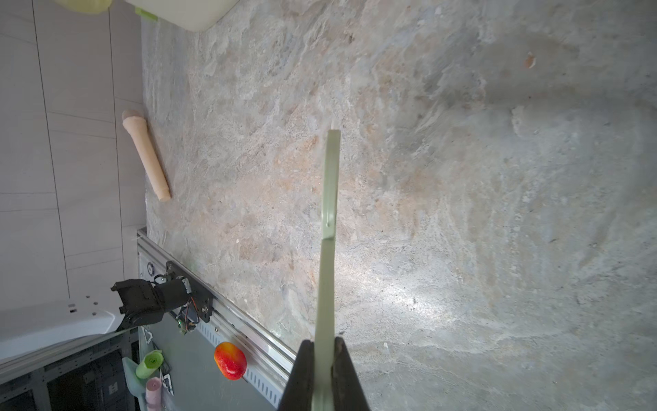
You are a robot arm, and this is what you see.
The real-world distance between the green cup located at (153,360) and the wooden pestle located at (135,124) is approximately 641 mm.
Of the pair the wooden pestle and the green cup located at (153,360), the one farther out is the green cup.
